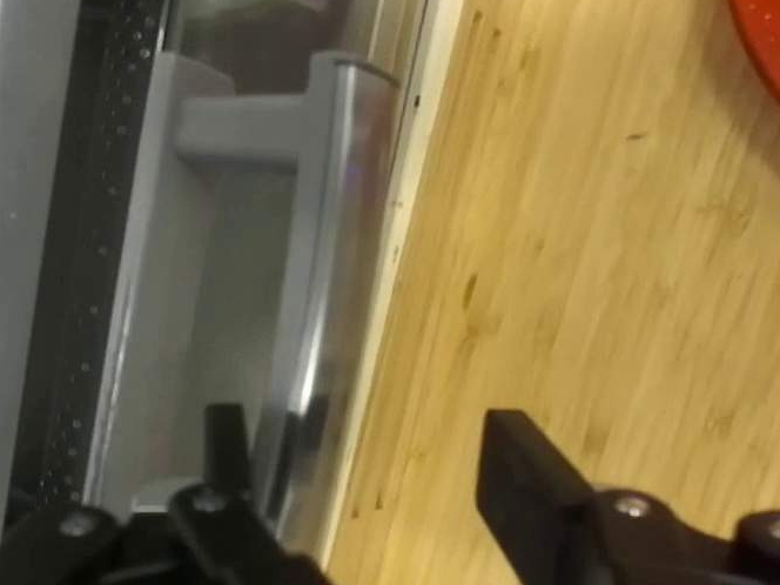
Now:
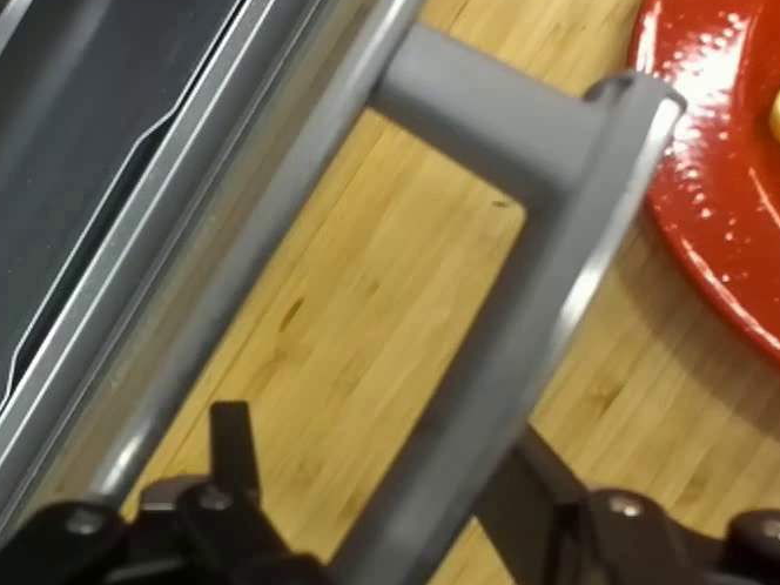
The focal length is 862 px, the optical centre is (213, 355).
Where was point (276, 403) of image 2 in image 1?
[484, 375]
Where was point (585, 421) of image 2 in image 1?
out of view
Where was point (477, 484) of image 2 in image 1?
moved
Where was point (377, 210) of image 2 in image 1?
[518, 175]
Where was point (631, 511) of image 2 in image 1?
on the gripper
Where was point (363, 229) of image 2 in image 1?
[510, 196]
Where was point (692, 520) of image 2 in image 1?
out of view
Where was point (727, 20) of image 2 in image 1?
out of view
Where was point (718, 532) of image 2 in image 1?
out of view
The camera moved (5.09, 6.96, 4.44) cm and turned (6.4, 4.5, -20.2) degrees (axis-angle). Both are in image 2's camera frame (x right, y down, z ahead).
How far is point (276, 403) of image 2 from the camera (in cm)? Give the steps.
Match in image 1: (484, 375)
Lens distortion: small
Corrected for the turn = (484, 375) rotated by (-6.4, -4.5, 20.2) degrees = (376, 549)
Disparity in y = 549 - 403 = 146 px
Pixels from centre = 549 - 355 = 194 px
Depth = (focal length · move down - pixels from centre · move ahead) / disparity = (862 · 6.96 - 194 · 4.44) / 146 = (5999.52 - 861.36) / 146 = 5138.16 / 146 = 35.2 cm
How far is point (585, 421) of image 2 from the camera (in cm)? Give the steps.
Match in image 1: out of view, so can't triangulate
Estimated depth ≈ 30.4 cm
